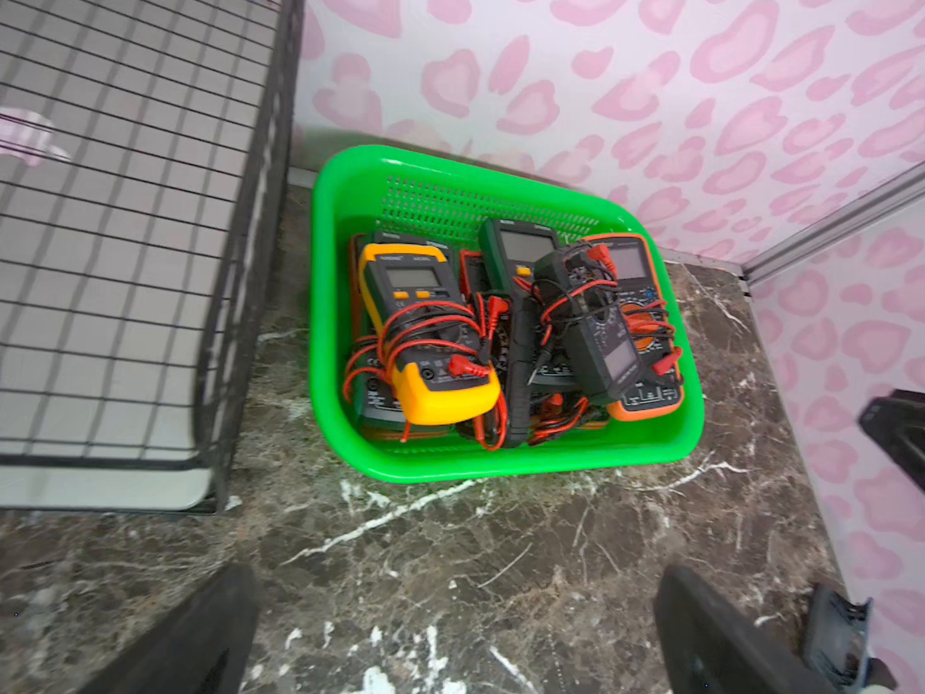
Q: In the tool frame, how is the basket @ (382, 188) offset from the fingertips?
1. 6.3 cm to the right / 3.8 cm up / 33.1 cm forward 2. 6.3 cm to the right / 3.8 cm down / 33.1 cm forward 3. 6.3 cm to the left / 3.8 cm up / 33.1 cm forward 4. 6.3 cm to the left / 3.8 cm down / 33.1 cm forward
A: 3. 6.3 cm to the left / 3.8 cm up / 33.1 cm forward
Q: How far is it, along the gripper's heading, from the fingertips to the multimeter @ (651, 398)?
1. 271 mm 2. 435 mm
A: 1. 271 mm
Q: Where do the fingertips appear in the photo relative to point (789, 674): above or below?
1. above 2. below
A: 1. above
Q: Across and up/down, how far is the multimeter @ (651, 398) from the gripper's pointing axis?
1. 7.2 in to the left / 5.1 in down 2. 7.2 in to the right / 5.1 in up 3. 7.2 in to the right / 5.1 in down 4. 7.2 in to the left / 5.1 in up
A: 3. 7.2 in to the right / 5.1 in down
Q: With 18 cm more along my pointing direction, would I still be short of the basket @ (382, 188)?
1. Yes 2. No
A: 1. Yes
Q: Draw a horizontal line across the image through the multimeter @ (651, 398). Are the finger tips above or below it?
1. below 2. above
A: 1. below
